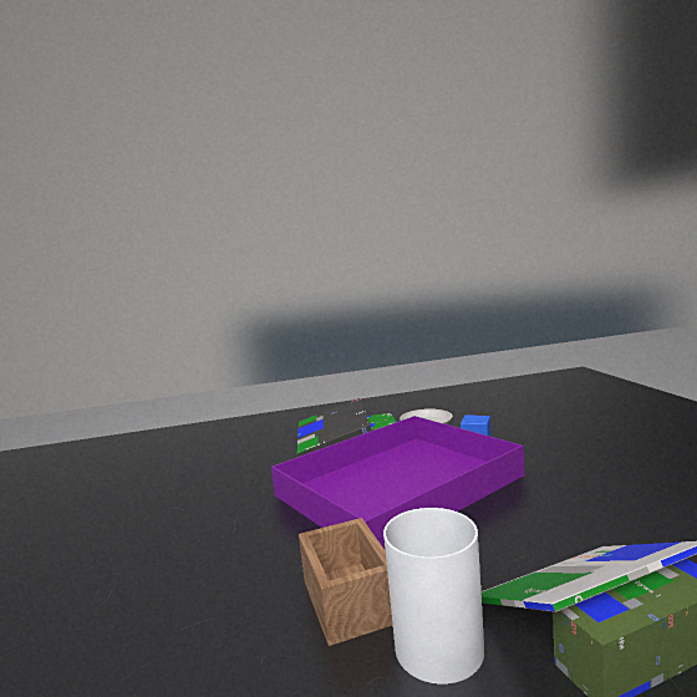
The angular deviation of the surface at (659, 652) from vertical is 0°.
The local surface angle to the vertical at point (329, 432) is 75°.
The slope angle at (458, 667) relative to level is 90°.
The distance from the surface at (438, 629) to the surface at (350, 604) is 3 inches.
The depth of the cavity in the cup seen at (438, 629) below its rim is 3 inches.
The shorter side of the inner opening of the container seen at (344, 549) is 2 inches.
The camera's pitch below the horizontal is 10°.
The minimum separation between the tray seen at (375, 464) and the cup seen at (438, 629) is 4 inches.
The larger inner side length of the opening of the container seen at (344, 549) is 3 inches.
